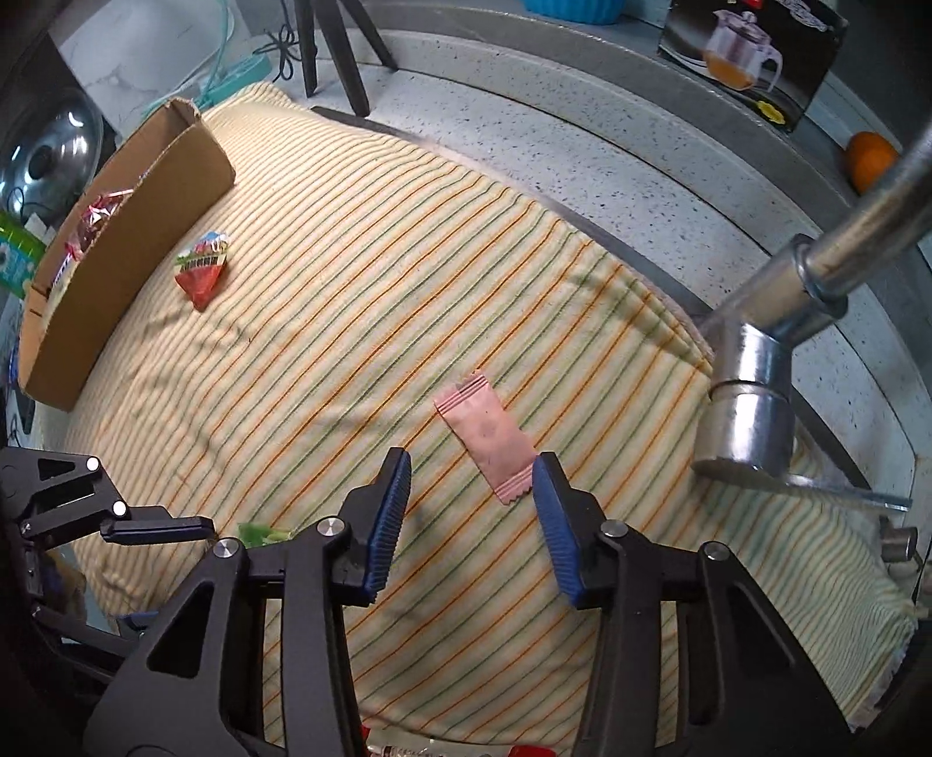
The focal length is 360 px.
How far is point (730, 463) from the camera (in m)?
0.10
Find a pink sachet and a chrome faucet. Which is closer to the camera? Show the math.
Pink sachet: pixel (487, 439), depth ≈ 13.6 cm
Chrome faucet: pixel (756, 372), depth ≈ 10.2 cm
Depths: 10.2 < 13.6
Answer: chrome faucet
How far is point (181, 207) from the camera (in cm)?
16.9
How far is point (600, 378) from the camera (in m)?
0.14
